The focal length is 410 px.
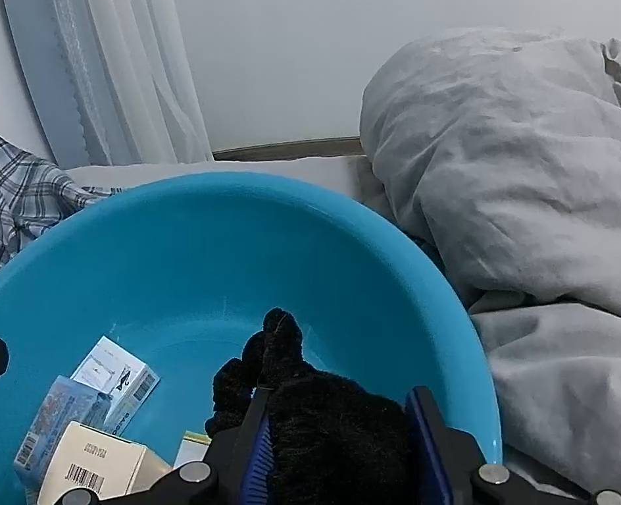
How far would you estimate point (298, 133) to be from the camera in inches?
52.84

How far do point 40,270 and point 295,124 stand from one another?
116.4 cm

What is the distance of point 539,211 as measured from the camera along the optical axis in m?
0.181

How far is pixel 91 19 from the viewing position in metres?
0.567

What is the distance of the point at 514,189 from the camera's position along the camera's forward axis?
0.621 feet

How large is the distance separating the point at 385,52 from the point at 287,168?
2.918ft

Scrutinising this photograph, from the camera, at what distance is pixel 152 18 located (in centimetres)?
74.7

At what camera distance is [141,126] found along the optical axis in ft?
2.407

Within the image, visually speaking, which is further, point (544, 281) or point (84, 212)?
point (84, 212)

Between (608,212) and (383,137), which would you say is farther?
(383,137)

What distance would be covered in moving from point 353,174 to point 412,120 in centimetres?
14.5

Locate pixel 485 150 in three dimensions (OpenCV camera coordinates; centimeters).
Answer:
(9.7, -5.9, 20.8)

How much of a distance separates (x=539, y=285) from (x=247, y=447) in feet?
0.503

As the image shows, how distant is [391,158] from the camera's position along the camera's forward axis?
0.296 m

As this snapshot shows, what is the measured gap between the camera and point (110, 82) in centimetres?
66.2

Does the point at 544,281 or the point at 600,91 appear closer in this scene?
the point at 544,281

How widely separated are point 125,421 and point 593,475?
0.271m

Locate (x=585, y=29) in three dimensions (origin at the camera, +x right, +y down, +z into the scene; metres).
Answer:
(0.864, -0.758, 0.938)

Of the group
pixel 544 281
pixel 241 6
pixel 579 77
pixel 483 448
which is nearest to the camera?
pixel 483 448

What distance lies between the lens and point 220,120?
132.0 centimetres

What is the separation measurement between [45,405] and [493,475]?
261 mm

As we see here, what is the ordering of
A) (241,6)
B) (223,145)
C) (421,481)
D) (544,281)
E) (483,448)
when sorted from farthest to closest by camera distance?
(223,145) → (241,6) → (544,281) → (483,448) → (421,481)

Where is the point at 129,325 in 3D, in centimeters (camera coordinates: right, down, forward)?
(-14.3, 5.4, 29.2)
